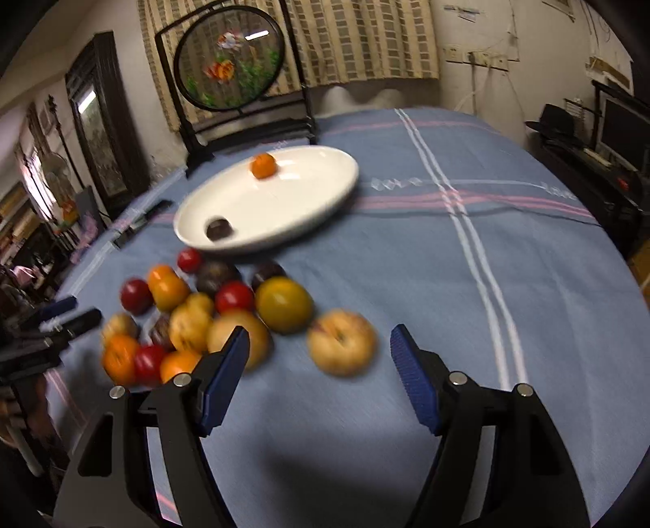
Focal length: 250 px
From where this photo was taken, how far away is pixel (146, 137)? Roughly 121.5 centimetres.
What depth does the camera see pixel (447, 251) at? 20.0 centimetres from the camera.
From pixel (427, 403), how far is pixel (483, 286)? Roughly 13.6 centimetres in a straight line.
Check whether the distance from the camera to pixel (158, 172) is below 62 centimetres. No.
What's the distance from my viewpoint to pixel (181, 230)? It's about 28.2 centimetres away.
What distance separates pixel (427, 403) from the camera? Looks like 7.0 centimetres.
